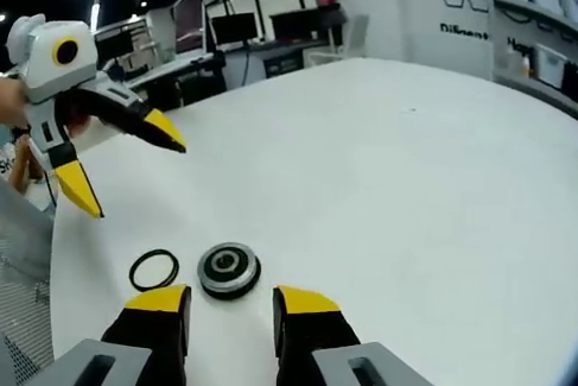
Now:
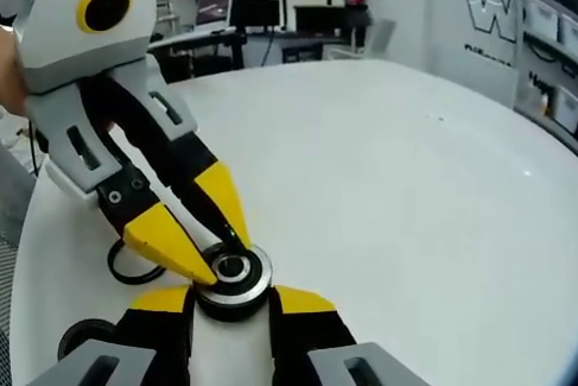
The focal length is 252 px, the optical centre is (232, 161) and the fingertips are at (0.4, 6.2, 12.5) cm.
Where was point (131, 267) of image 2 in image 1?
[149, 278]
